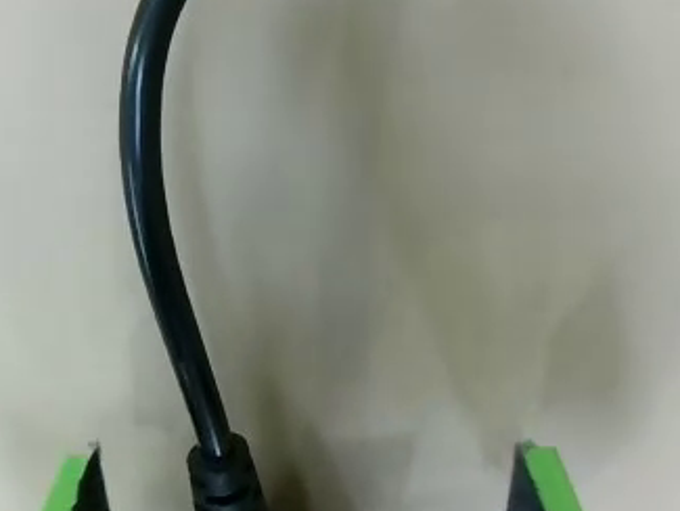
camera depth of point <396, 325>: 15.6cm.
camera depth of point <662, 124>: 14.4cm.
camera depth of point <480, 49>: 14.0cm.
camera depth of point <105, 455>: 16.5cm.
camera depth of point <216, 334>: 15.6cm.
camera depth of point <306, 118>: 14.3cm.
